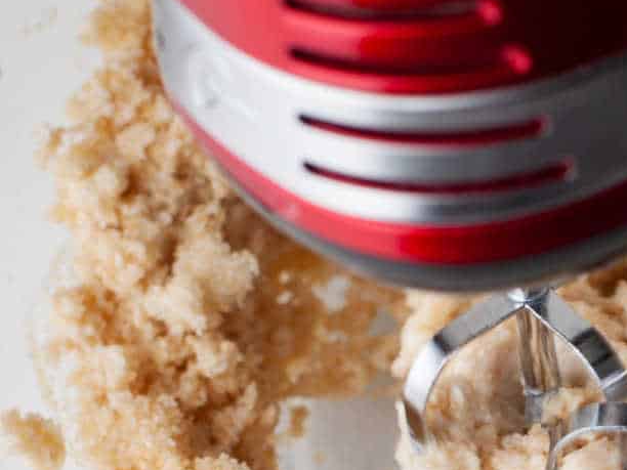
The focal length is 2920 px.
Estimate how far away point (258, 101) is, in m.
0.435
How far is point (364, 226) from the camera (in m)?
0.439
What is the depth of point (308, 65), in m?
0.424
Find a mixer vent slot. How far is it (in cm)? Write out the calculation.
Position in the image: (452, 185)
Endpoints: (304, 170), (570, 176)
Size in pixels = √((570 − 304)² + (176 − 170)²) = 266 px
True size ≈ 3.9 cm
Depth = focal length × true size ÷ size in pixels = 2920 × 3.9 ÷ 266 = 42.8 cm
